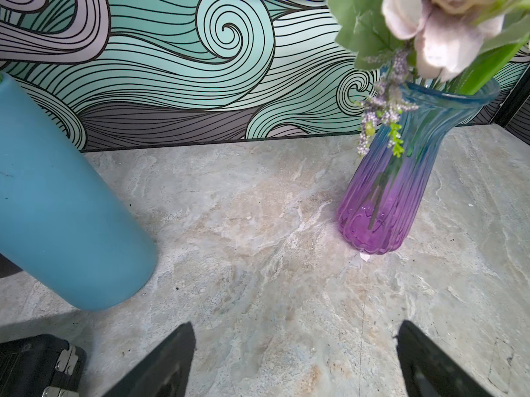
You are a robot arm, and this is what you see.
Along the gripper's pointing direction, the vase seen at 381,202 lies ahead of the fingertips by 0.177 meters.
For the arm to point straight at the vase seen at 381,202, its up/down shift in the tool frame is 0.034 meters down.
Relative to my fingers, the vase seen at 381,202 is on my right.
